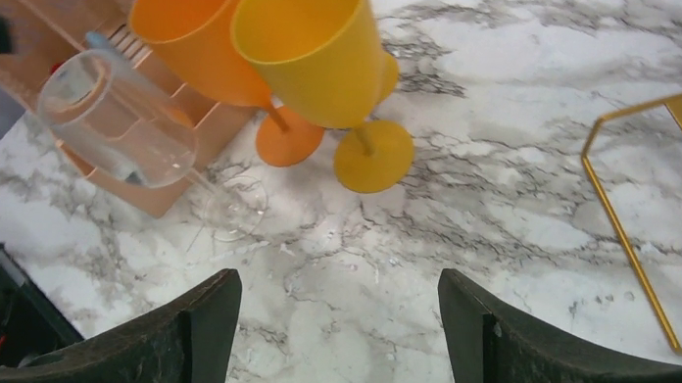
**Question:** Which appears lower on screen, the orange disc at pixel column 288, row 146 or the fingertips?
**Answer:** The fingertips.

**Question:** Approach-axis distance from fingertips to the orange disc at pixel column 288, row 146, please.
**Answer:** 0.245m.

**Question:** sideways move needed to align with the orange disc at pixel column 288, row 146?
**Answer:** 0.060m left.

